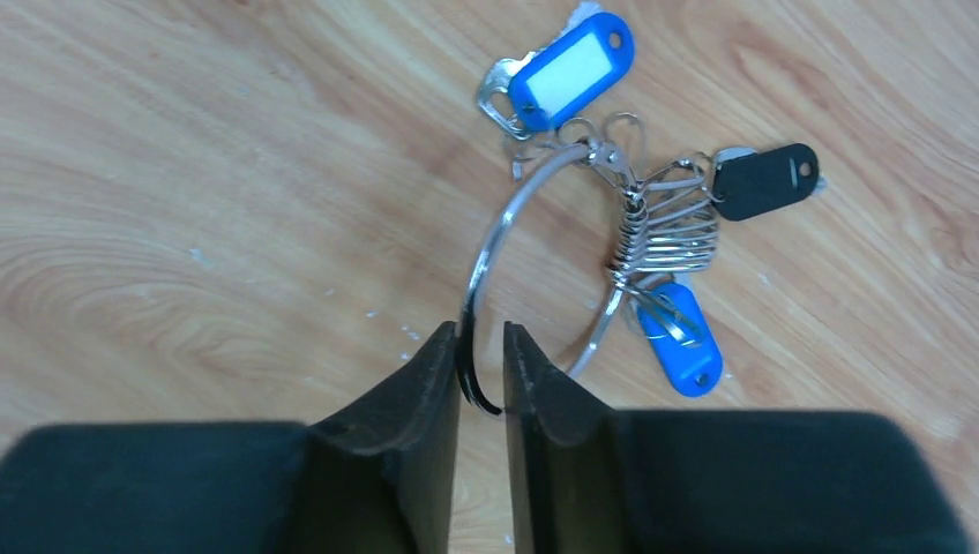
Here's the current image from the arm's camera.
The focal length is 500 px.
[request] If the black tag at column 763, row 181 were pushed a little toward the right edge of the frame, would it get farther from the centre?
[reply] Yes
[request] If you edit the photo so the blue tag at column 582, row 64 and the black tag at column 763, row 181 trade places, would the black tag at column 763, row 181 then be on the left or right of the blue tag at column 582, row 64?
[reply] Left
